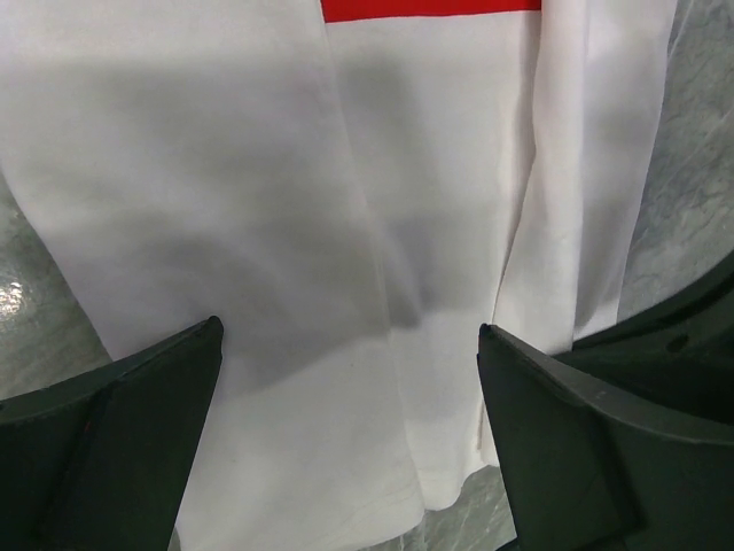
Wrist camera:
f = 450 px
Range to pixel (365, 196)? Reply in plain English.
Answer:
The estimated depth of pixel (365, 196) from the camera is 16.4 cm.
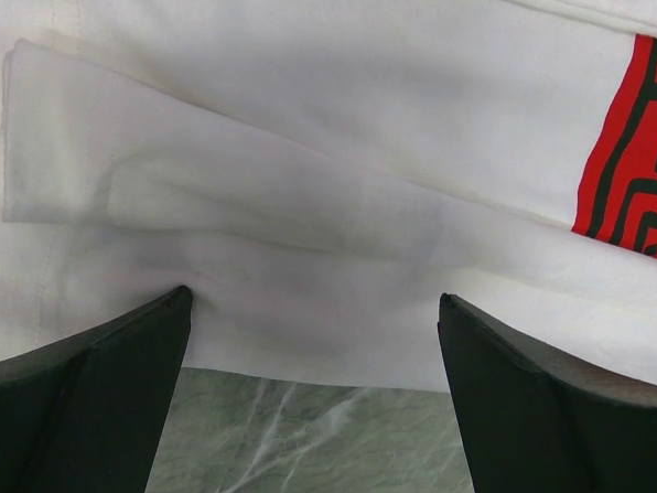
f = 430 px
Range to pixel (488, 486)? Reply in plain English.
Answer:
The estimated depth of pixel (488, 486) from the camera is 10.1 cm.
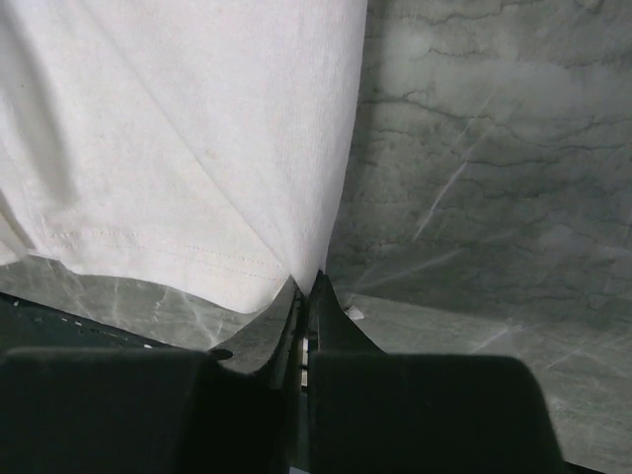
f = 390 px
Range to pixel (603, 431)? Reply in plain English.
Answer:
The estimated depth of pixel (603, 431) from the camera is 16.1 cm.
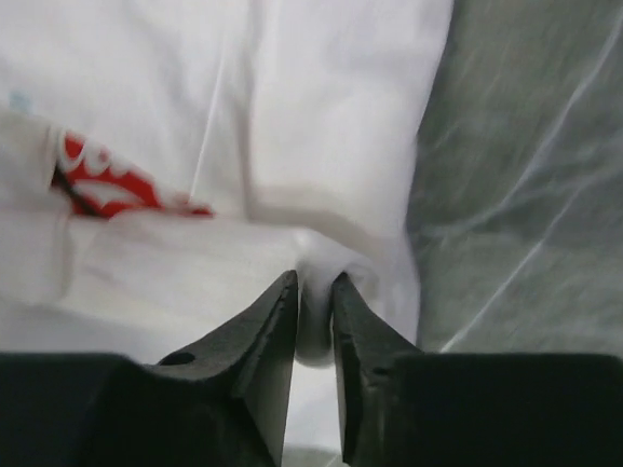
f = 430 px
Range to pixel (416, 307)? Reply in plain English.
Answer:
The estimated depth of pixel (416, 307) from the camera is 19.0 cm.
